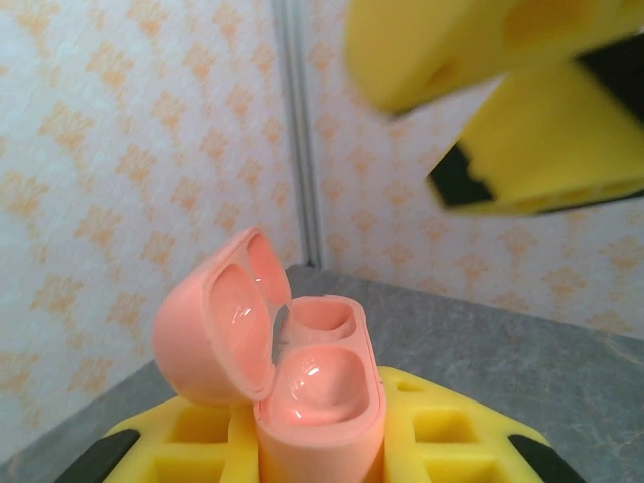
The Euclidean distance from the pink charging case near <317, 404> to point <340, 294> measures 661 millimeters.
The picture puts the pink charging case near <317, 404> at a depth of 69 millimeters.
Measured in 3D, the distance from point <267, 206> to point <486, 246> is 403 millimeters.
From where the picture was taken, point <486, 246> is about 674 millimeters away.
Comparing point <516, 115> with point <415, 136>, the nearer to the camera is point <516, 115>.
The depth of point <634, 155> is 104 millimeters.
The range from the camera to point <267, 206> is 763 millimeters.
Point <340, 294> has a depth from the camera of 725 millimeters.
